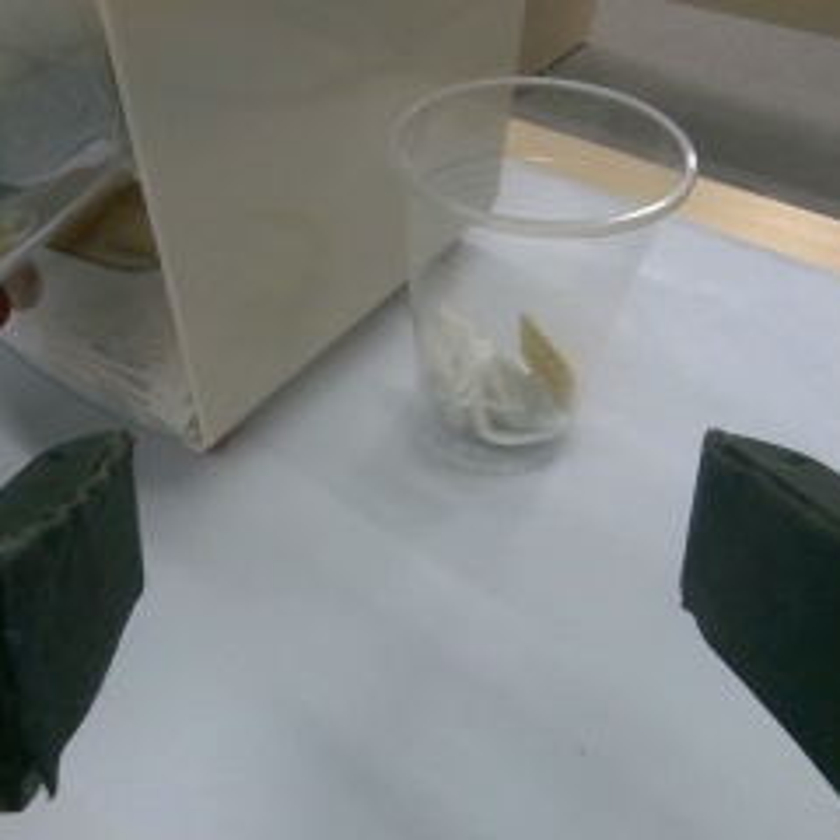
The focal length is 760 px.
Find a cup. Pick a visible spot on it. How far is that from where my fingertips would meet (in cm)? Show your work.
Where the fingertips would meet: at (401, 464), depth: about 11.2 cm
Cup: at (537, 201), depth: about 23.1 cm
Forward = object depth - fingertip depth = 23.1 - 11.2 = 11.9 cm
Right of the fingertips: about 5.1 cm
Down from the fingertips: about -7.3 cm
Straight-line distance = sqrt(forward^2 + right^2 + down^2) = sqrt(11.9^2 + 5.1^2 + (-7.3)^2) = 14.9 cm
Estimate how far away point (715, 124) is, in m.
1.744
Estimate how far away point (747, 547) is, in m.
0.083
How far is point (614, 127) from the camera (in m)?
0.197
